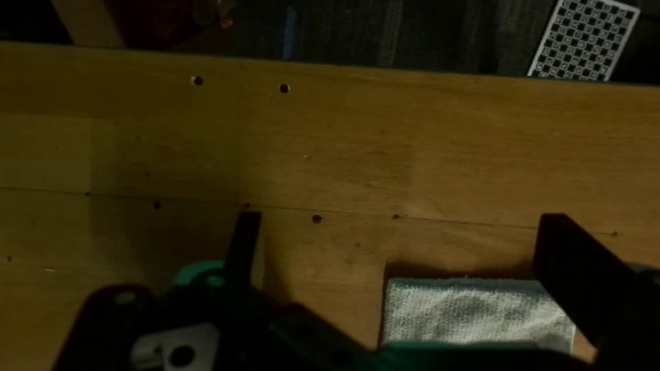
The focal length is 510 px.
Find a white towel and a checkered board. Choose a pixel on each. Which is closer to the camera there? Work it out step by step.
White towel: at (449, 310), depth ≈ 51.4 cm
Checkered board: at (591, 22), depth ≈ 131.2 cm
Depths: 51.4 < 131.2
Closer: white towel
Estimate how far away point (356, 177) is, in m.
0.490
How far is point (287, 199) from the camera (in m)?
0.499
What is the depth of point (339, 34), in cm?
136.4
